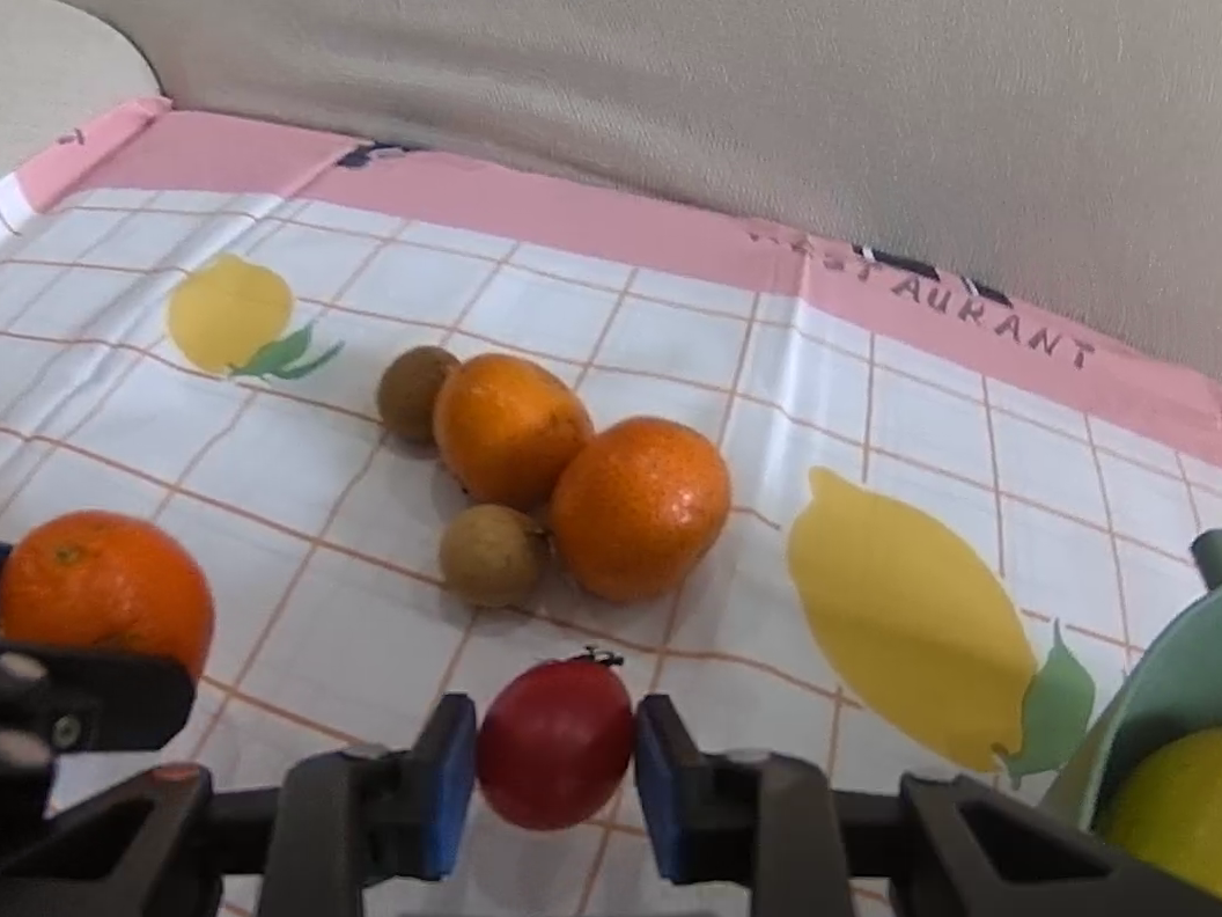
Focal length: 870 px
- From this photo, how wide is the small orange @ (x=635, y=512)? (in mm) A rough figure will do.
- About 48 mm across.
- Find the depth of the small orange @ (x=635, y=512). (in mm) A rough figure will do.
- That's 206 mm.
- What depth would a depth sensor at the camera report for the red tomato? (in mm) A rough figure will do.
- Maybe 136 mm.
